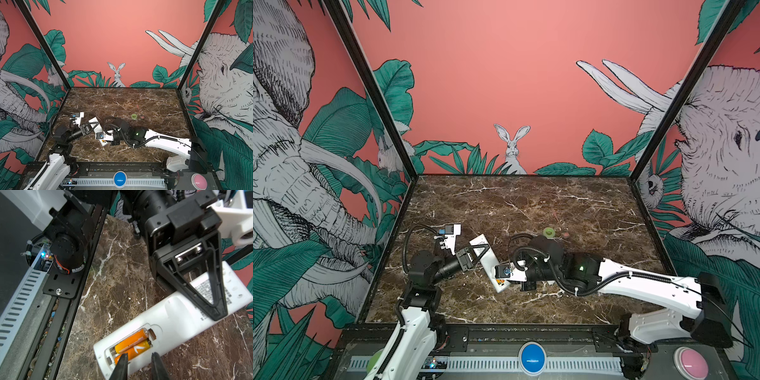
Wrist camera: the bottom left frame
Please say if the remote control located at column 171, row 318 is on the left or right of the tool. Right.
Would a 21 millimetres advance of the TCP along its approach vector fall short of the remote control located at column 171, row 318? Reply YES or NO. YES.
